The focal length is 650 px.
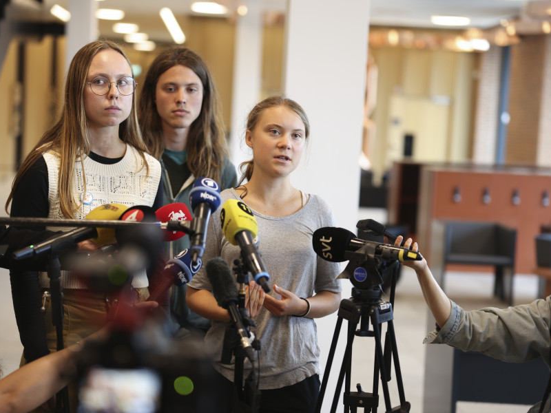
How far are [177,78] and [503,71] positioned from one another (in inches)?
554

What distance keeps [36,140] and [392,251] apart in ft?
63.9

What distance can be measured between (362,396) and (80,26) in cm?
594

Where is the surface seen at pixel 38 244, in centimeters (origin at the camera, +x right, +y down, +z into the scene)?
(-49, 8, 132)

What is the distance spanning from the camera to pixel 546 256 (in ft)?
19.8

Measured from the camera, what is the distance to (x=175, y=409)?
1.22m

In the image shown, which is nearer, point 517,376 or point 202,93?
point 202,93

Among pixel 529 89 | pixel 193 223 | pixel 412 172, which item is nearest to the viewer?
pixel 193 223

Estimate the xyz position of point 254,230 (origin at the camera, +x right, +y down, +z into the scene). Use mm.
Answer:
(-46, 54, 1428)

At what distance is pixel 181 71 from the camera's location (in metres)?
2.48

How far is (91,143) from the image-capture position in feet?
6.19

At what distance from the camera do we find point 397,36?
13344 millimetres

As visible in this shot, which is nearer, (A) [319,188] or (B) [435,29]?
(A) [319,188]

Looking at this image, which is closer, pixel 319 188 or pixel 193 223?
pixel 193 223

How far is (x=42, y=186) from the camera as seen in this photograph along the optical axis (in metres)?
1.77

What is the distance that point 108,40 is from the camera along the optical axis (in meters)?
1.99

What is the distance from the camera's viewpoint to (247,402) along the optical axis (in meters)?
1.37

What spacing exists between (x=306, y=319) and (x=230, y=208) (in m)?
0.62

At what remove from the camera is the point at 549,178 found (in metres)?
8.39

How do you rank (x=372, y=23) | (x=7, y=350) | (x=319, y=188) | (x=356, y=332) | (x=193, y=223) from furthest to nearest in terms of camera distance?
(x=372, y=23), (x=7, y=350), (x=319, y=188), (x=356, y=332), (x=193, y=223)

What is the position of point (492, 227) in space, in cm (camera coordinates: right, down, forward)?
(241, 23, 723)

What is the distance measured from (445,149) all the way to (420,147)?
63 centimetres

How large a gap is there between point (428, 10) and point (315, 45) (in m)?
10.8
